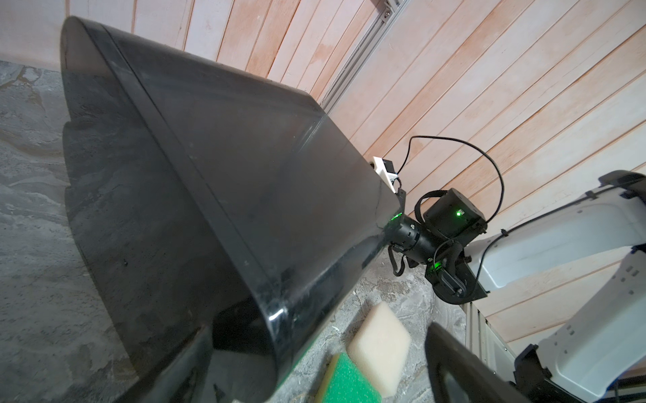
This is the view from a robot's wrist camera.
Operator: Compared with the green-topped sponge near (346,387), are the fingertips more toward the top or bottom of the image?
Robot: Top.
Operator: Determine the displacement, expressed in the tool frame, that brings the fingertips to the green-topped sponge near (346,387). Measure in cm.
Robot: 3.3 centimetres to the right, 19.8 centimetres down, 7.9 centimetres forward.
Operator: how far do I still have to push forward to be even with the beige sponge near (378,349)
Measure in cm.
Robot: Around 13.1 centimetres.
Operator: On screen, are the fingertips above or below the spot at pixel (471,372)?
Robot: Above.
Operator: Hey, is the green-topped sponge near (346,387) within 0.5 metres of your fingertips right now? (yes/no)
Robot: Yes.
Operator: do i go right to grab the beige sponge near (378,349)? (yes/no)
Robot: Yes.
